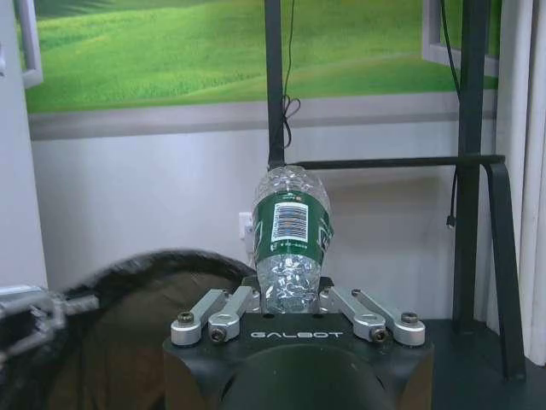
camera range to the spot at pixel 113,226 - 43.5 in
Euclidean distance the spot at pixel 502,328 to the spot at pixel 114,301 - 32.7 in
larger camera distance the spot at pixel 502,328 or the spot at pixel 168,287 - The spot at pixel 502,328
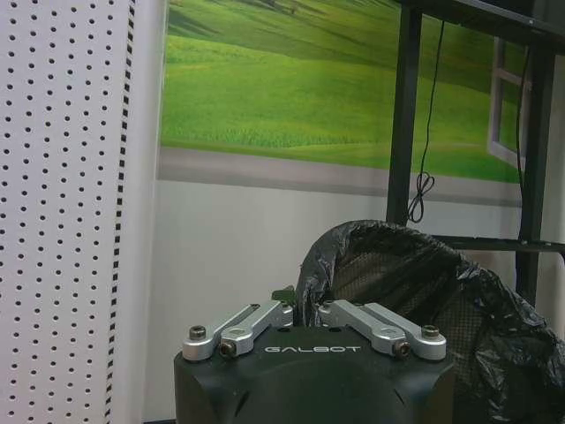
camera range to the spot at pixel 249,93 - 36.9 in
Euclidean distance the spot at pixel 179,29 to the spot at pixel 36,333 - 31.3 in
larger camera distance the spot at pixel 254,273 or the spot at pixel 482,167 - The spot at pixel 482,167
